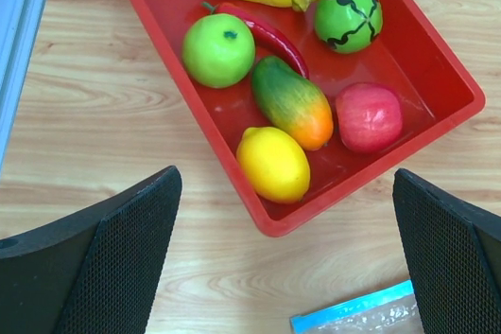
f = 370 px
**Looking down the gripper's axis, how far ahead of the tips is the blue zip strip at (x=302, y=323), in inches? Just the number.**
0.4

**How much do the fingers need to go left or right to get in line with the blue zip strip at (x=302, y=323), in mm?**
15 right

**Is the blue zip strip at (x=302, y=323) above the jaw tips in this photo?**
no

